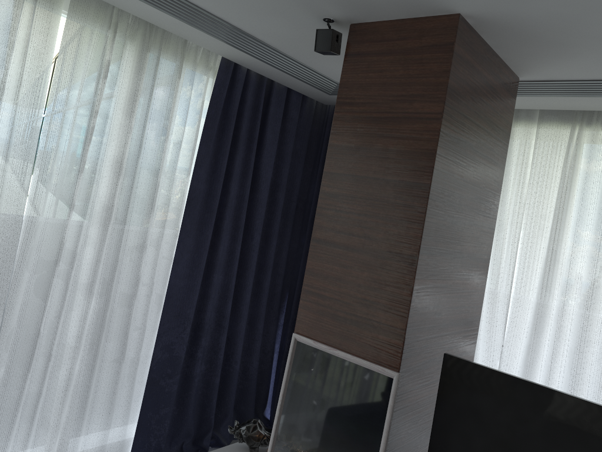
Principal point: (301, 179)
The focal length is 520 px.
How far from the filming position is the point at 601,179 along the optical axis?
9.67 feet

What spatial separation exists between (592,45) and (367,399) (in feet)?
5.28

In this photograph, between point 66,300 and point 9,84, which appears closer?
point 9,84

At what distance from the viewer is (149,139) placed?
2959 mm

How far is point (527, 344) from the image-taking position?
3028 mm

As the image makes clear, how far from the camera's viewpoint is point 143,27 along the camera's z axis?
2.80 meters

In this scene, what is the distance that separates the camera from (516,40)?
2.11m

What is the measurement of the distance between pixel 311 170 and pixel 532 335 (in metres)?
1.92

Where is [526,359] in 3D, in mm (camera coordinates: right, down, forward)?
(1287, 1028, 2964)

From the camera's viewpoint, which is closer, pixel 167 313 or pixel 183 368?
pixel 167 313

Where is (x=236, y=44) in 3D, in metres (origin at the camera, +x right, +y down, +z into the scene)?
(-0.36, -0.74, 2.87)

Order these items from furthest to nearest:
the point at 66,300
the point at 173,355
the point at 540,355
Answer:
the point at 173,355, the point at 540,355, the point at 66,300

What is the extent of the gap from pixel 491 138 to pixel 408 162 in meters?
0.59

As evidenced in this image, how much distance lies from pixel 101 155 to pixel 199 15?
0.91m

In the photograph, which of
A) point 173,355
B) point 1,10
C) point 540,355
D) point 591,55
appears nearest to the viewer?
point 591,55

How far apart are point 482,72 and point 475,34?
182 millimetres

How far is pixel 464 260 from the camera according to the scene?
2255mm

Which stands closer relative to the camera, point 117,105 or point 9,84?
point 9,84

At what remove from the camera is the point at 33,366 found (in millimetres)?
2579

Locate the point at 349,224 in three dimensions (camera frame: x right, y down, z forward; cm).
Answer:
(20, 18, 211)

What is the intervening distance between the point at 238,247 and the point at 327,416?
1.62m

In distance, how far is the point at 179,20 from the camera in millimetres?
2656

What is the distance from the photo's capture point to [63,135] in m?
2.55
